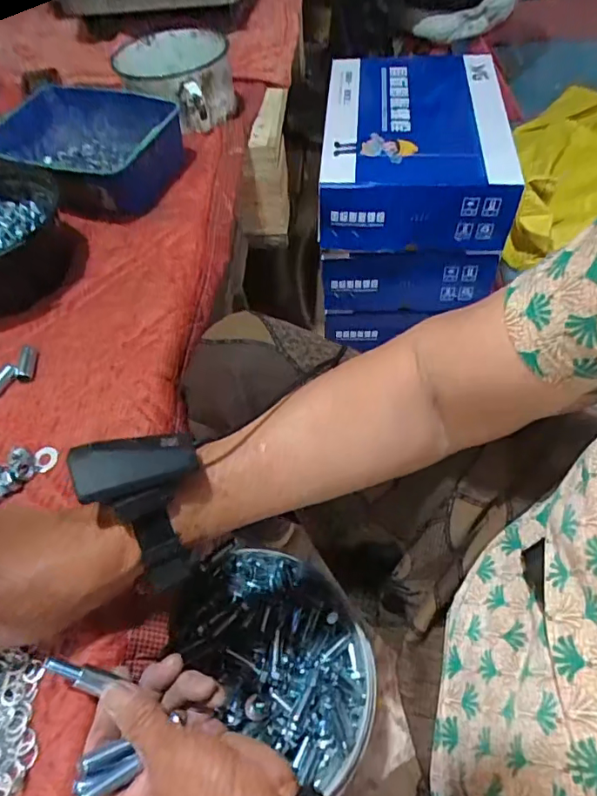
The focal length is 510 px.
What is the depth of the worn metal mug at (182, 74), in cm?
66.0
